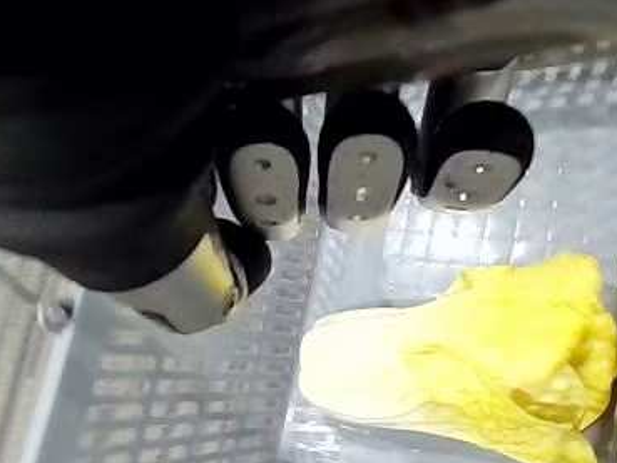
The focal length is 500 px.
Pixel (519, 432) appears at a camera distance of 271 mm.
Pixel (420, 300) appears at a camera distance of 348 mm.
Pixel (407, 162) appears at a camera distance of 100 mm.
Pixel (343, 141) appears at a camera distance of 94 mm.
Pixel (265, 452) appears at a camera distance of 358 mm.
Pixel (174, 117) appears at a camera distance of 62 mm.
